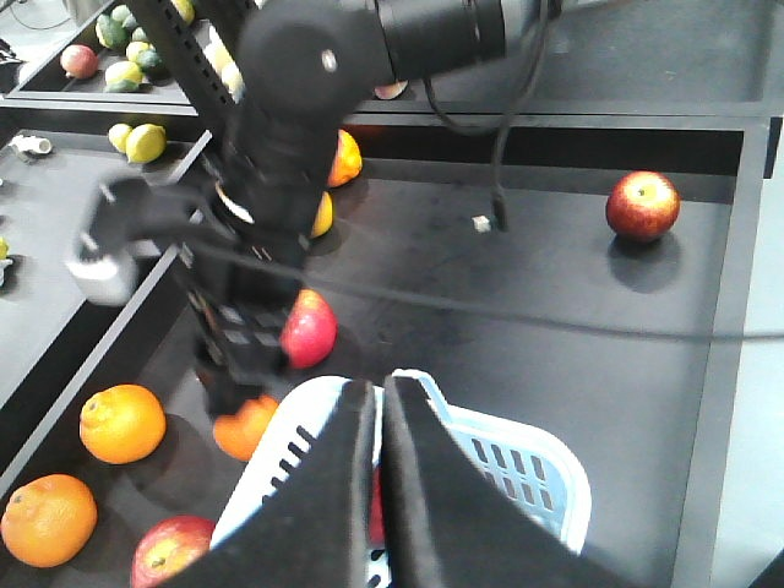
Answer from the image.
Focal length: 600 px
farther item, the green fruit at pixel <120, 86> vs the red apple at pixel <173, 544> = the green fruit
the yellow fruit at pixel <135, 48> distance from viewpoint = 140.8 cm
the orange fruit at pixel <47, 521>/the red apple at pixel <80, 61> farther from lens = the red apple
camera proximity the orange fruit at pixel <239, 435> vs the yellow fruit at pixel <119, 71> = the orange fruit
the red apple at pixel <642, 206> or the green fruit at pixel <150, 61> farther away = the green fruit
